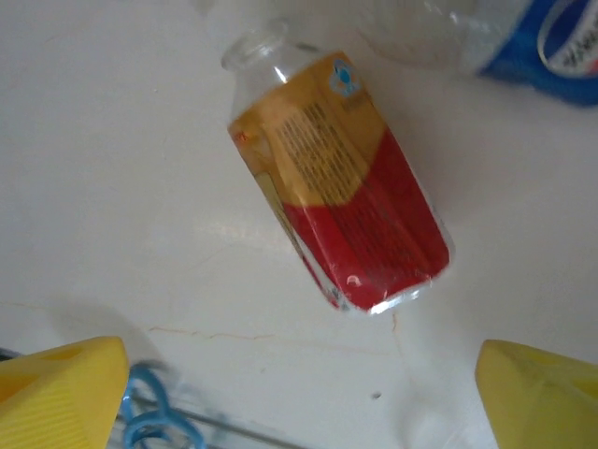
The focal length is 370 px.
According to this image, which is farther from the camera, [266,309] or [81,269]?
[81,269]

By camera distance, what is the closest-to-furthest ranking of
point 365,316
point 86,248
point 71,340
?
point 365,316 → point 86,248 → point 71,340

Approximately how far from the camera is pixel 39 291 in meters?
0.280

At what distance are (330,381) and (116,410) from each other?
0.556 feet

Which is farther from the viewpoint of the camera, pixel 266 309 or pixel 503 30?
pixel 266 309

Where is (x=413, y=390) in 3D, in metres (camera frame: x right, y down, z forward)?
(0.071, 0.102, 0.223)

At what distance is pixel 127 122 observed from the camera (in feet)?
0.680

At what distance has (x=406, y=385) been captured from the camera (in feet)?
0.732

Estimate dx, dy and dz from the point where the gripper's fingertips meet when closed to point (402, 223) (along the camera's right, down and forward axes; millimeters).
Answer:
(36, -34, 37)

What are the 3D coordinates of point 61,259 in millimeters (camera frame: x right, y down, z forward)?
(-169, 25, 261)

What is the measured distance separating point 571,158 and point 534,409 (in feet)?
0.423

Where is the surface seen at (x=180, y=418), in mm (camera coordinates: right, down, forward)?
(-83, 137, 258)

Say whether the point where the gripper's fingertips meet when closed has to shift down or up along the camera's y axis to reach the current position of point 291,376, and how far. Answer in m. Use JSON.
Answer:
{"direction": "down", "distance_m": 0.068}

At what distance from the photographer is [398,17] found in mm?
156

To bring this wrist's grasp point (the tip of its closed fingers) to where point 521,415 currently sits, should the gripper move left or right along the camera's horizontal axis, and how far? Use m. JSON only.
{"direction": "right", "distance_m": 0.046}

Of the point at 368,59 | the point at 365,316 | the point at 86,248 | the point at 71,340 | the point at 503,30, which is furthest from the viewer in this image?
the point at 71,340

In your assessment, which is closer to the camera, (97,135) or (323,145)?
(323,145)

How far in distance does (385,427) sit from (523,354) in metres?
0.190

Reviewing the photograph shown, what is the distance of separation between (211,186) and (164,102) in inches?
2.01

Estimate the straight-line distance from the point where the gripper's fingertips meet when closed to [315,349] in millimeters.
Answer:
145

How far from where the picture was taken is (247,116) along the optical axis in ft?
0.443

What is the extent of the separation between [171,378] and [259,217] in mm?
157

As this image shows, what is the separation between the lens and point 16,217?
25.7 centimetres

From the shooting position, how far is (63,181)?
235mm

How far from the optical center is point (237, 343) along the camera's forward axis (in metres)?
0.246

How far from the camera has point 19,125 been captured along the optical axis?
0.228 m

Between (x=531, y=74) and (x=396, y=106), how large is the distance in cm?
6.8
